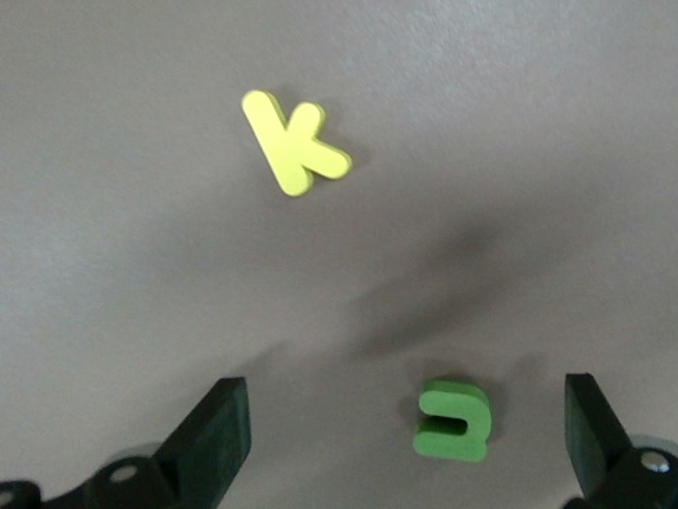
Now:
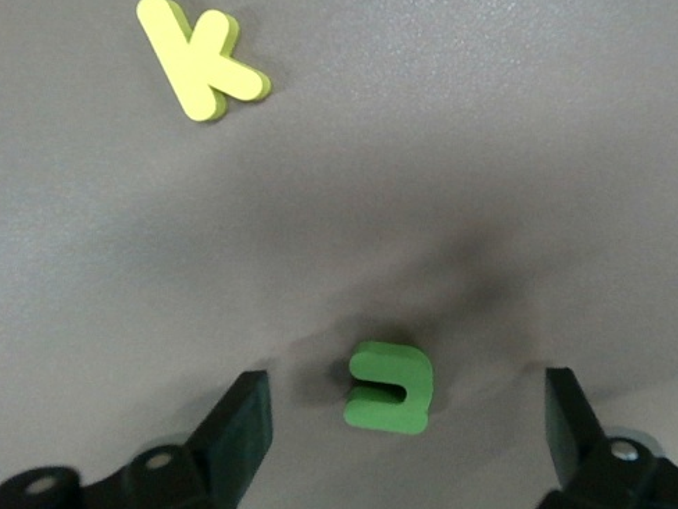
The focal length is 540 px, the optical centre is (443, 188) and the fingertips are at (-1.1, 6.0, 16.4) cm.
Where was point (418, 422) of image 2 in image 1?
[479, 450]
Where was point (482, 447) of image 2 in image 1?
[532, 470]
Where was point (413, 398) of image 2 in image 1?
[473, 430]
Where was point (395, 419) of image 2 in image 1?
[458, 448]
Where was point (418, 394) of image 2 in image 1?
[478, 426]
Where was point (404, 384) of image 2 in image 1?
[466, 418]
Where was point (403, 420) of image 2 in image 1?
[465, 449]
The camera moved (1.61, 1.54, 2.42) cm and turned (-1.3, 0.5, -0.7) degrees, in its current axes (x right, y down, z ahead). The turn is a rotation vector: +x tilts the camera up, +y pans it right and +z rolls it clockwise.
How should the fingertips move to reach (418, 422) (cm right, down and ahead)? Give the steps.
Match in image 1: (479, 450)
Lens distortion: small
Without the rotation = (479, 450) rotated by (1.3, -0.5, 0.7) degrees = (471, 435)
Parallax in x = 471 - 418 = 53 px
Pixels from centre = 471 - 443 = 28 px
Depth = (focal length * move right - pixels from centre * move ahead) / parallax = (540 * 1.61 - 28 * 2.42) / 53 = (869.4 - 67.76) / 53 = 801.64 / 53 = 15.1 cm
Right of the camera = (x - centre x) * depth / focal length = (418 - 443) * 15.1 / 540 = -0.7 cm
Down from the camera = (y - centre y) * depth / focal length = (422 - 188) * 15.1 / 540 = 6.5 cm
Offset = (right, down, depth) - fingertips = (-0.7, 6.5, 15.1) - (-1.1, 6.0, 16.4) = (0.4, 0.5, -1.3) cm
Would closing now pinch that exact spot? yes
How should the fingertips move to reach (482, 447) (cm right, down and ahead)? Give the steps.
Match in image 1: (532, 470)
Lens distortion: small
Without the rotation = (532, 470) rotated by (1.3, -0.5, 0.7) degrees = (523, 455)
Parallax in x = 523 - 482 = 41 px
Pixels from centre = 523 - 443 = 80 px
Depth = (focal length * move right - pixels from centre * move ahead) / parallax = (540 * 1.61 - 80 * 2.42) / 41 = (869.4 - 193.6) / 41 = 675.8 / 41 = 16.5 cm
Right of the camera = (x - centre x) * depth / focal length = (482 - 443) * 16.5 / 540 = 1.2 cm
Down from the camera = (y - centre y) * depth / focal length = (447 - 188) * 16.5 / 540 = 7.9 cm
Offset = (right, down, depth) - fingertips = (1.2, 7.9, 16.5) - (-1.1, 6.0, 16.4) = (2.3, 1.9, 0.1) cm
Would closing now pinch that exact spot? no
